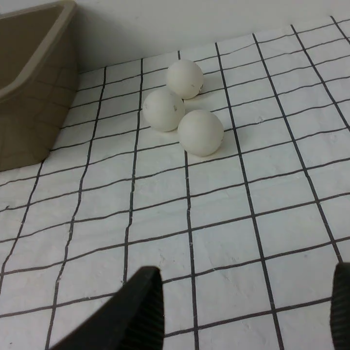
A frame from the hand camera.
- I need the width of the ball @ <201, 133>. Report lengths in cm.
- I'd estimate 4.0 cm.
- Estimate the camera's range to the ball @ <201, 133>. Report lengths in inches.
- I'd estimate 14.8 in.
